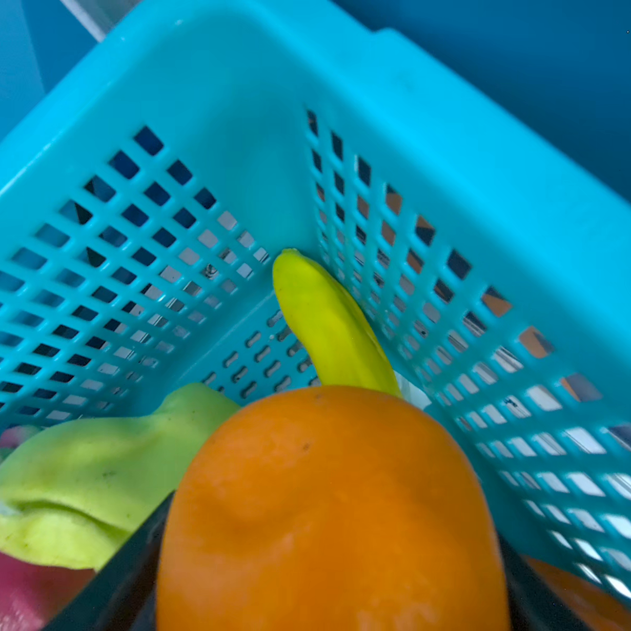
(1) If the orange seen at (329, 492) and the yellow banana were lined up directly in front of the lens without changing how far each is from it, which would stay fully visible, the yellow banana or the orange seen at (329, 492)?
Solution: the orange
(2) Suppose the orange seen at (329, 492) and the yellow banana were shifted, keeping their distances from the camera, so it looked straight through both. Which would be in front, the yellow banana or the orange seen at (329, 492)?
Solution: the orange
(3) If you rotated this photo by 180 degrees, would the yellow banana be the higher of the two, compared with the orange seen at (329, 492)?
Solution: no
